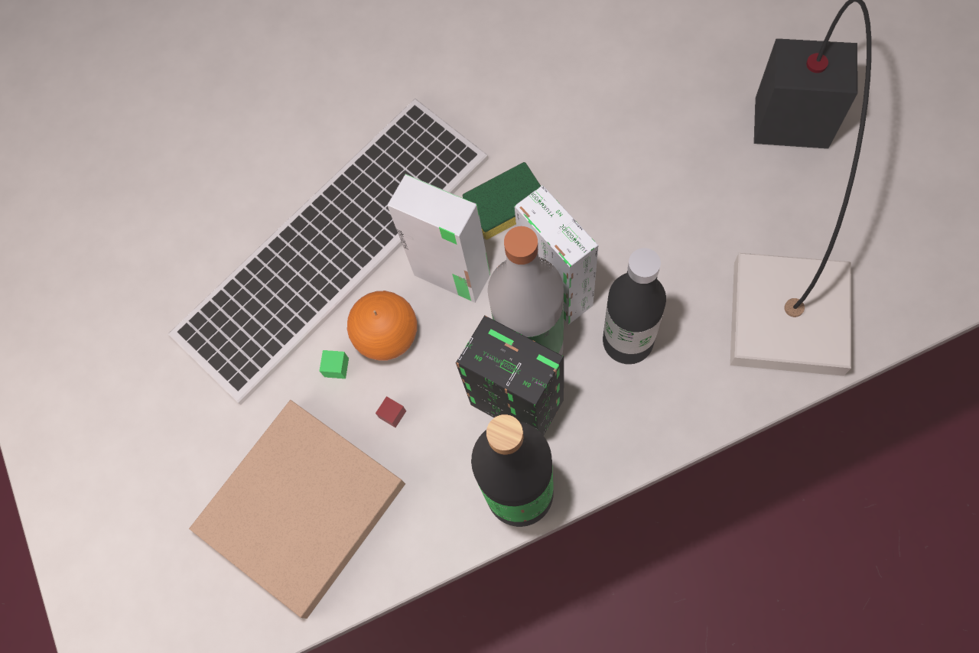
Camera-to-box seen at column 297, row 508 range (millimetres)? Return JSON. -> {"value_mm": 1035}
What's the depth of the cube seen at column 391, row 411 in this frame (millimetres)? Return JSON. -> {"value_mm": 1069}
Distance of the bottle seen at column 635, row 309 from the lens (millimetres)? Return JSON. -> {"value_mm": 943}
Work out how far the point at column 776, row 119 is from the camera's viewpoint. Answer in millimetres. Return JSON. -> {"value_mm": 1117}
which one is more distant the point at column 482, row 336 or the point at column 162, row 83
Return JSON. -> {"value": "point at column 162, row 83"}
